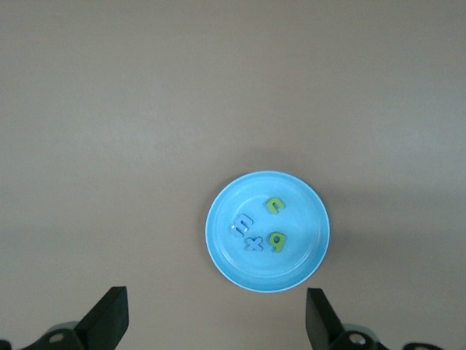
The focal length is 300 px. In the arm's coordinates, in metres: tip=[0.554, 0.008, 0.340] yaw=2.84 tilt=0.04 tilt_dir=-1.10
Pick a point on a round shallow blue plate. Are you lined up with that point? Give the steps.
Round shallow blue plate: at (268, 228)
Spot straight below the gripper: (235, 216)
Offset right in the image ≈ 0.054 m
Offset up in the image ≈ -0.022 m
Image right, in the arm's axes = (cos(yaw), sin(yaw)) = (cos(2.84), sin(2.84)) = (-0.955, 0.297)
Image up, in the arm's axes = (-sin(yaw), cos(yaw)) = (-0.297, -0.955)
Move = offset right × image right + offset up × image up = 0.054 × (-0.955, 0.297) + (-0.022) × (-0.297, -0.955) = (-0.045, 0.037) m
Target = tip + move = (0.554, 0.008) + (-0.045, 0.037) = (0.509, 0.045) m
Distance to move = √((-0.045)² + 0.037²) = 0.058 m
Lined up (within 0.02 m)? 0.058 ≥ 0.02, so no
